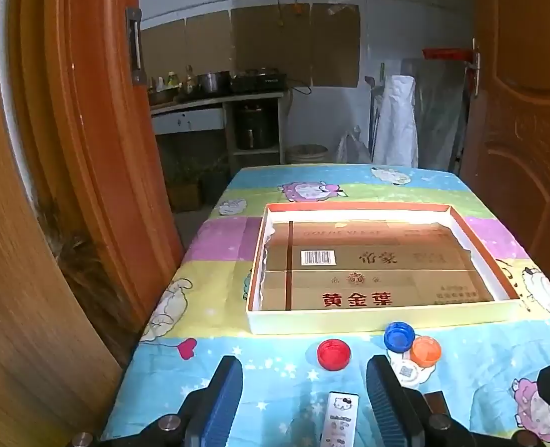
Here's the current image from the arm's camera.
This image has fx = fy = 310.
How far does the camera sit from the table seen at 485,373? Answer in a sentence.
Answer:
The z-distance from the camera to the table seen at 485,373 is 0.213 metres.
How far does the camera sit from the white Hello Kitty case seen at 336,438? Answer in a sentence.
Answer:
The z-distance from the camera to the white Hello Kitty case seen at 336,438 is 0.181 metres.
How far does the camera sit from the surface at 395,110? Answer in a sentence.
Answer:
The z-distance from the camera to the surface at 395,110 is 1.434 metres.
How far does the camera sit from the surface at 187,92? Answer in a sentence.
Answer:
The z-distance from the camera to the surface at 187,92 is 1.740 metres.
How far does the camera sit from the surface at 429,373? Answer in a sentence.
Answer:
The z-distance from the camera to the surface at 429,373 is 0.227 metres.
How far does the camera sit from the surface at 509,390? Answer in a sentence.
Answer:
The z-distance from the camera to the surface at 509,390 is 0.190 metres.
